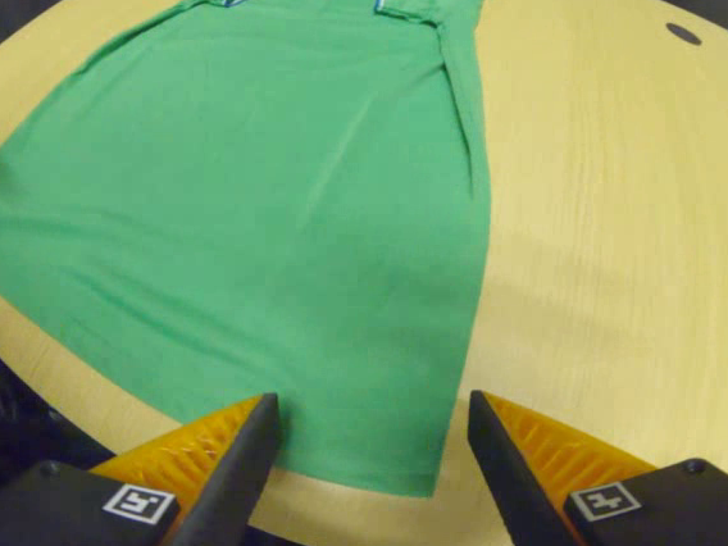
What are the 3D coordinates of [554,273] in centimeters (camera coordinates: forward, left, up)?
(19.2, -9.5, -0.2)

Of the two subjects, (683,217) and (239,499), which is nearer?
(239,499)

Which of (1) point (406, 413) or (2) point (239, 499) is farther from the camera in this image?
(1) point (406, 413)

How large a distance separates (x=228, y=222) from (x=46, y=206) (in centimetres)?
14.5

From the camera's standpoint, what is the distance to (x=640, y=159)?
8.89 inches

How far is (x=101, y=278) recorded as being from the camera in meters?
0.194

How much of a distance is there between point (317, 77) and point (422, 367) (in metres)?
0.231

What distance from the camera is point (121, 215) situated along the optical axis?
21.2 centimetres

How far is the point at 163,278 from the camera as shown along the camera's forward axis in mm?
194

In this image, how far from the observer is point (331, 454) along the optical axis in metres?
0.158

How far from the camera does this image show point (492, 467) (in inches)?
4.51

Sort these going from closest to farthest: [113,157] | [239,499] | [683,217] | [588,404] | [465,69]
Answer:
[239,499] < [588,404] < [683,217] < [113,157] < [465,69]

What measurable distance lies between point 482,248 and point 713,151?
243mm

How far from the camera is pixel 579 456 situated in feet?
0.313

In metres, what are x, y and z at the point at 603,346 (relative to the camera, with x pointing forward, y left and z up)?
(0.173, -0.114, -0.044)

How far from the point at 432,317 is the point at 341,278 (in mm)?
47

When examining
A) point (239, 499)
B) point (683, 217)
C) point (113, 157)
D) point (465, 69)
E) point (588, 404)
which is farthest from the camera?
point (465, 69)

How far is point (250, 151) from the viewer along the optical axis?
0.231 m

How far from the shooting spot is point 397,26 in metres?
0.296

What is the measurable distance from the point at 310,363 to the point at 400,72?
9.10 inches

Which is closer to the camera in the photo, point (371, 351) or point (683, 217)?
point (371, 351)

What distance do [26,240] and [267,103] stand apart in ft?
0.656

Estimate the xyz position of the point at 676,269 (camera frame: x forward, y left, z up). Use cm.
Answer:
(18.8, -17.9, -0.4)
